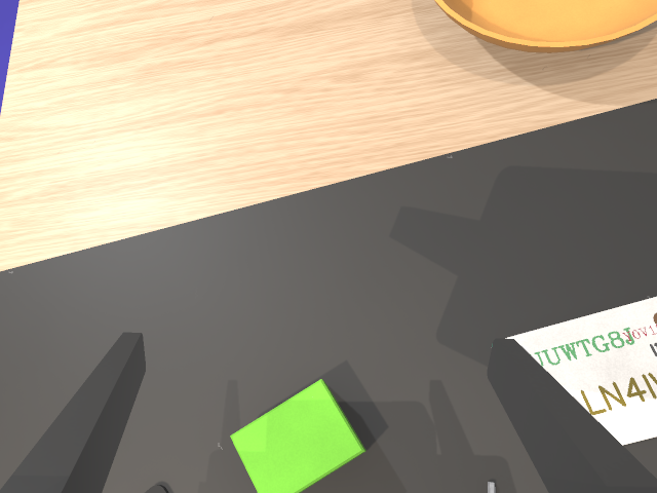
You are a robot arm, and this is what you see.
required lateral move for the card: right
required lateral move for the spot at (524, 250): right
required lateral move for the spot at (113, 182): left
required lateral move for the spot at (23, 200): left
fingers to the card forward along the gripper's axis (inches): 3.1
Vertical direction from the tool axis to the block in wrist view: down
